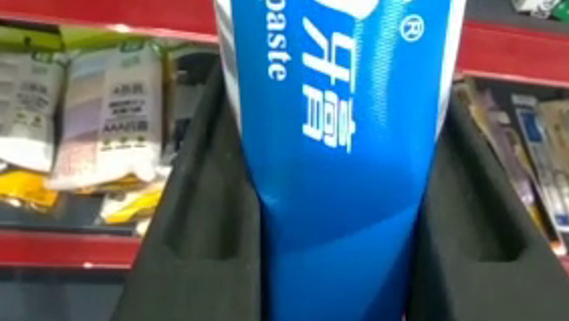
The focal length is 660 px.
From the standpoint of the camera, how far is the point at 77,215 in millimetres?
749

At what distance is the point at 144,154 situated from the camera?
71.8 cm

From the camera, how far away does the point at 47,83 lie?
0.781 metres

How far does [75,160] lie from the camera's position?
2.385 ft

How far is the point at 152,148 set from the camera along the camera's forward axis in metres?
0.721

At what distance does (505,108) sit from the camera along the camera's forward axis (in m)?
1.006
